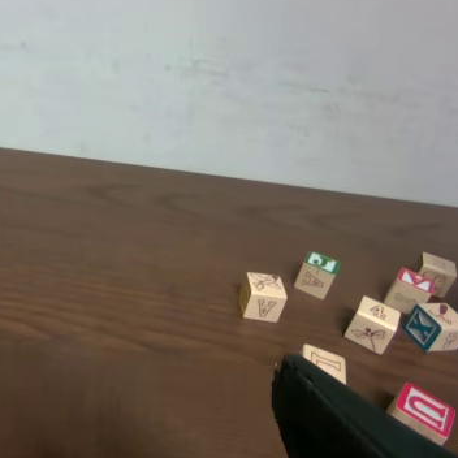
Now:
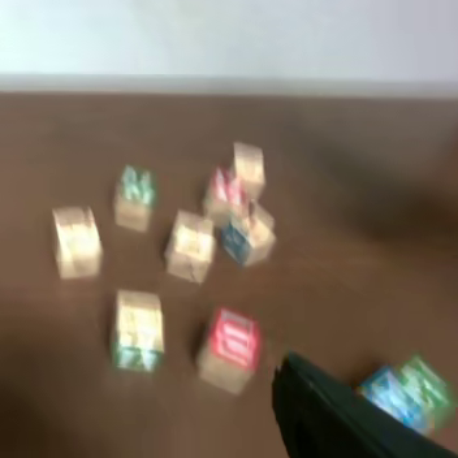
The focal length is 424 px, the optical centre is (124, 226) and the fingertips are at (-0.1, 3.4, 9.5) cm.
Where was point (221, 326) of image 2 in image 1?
[407, 392]
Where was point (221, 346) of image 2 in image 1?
[410, 404]
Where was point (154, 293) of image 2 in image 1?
[338, 354]
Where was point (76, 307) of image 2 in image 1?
[256, 344]
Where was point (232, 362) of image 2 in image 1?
[422, 421]
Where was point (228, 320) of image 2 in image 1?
[416, 392]
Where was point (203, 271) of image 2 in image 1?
[384, 344]
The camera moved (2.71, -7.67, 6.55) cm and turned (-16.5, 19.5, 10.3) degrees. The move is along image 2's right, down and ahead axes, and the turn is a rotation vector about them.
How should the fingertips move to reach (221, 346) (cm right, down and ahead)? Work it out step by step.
In image 1: (410, 404)
Lens distortion: small
With the camera's turn undone = (410, 404) rotated by (16.5, -19.5, -10.3) degrees = (236, 226)
Parallax in y = 226 - 346 = -120 px
Pixels from centre = 226 - 226 = 0 px
Depth = (focal length * move down - pixels from centre * move ahead) / parallax = (424 * (-7.67) - 0 * 6.55) / (-120) = (-3252.08 - 0) / (-120) = -3252.08 / (-120) = 27.1 cm
Right of the camera = (x - centre x) * depth / focal length = (221 - 124) * 27.1 / 424 = 6.2 cm
Down from the camera = (y - centre y) * depth / focal length = (346 - 226) * 27.1 / 424 = 7.7 cm
Offset = (right, down, depth) - fingertips = (6.2, 7.7, 27.1) - (-0.1, 3.4, 9.5) = (6.3, 4.3, 17.6) cm
Between the fingers? no
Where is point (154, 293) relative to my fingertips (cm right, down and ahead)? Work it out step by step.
In image 1: (338, 354)
Lens distortion: small
With the camera's turn undone = (338, 354) rotated by (16.5, -19.5, -10.3) degrees = (181, 199)
Parallax in y = 199 - 293 = -94 px
Pixels from centre = 199 - 226 = -27 px
Depth = (focal length * move down - pixels from centre * move ahead) / parallax = (424 * (-7.67) - (-27) * 6.55) / (-94) = (-3252.08 - (-176.85)) / (-94) = -3075.23 / (-94) = 32.7 cm
Right of the camera = (x - centre x) * depth / focal length = (154 - 124) * 32.7 / 424 = 2.3 cm
Down from the camera = (y - centre y) * depth / focal length = (293 - 226) * 32.7 / 424 = 5.2 cm
Offset = (right, down, depth) - fingertips = (2.3, 5.2, 32.7) - (-0.1, 3.4, 9.5) = (2.4, 1.8, 23.2) cm
Between the fingers? no
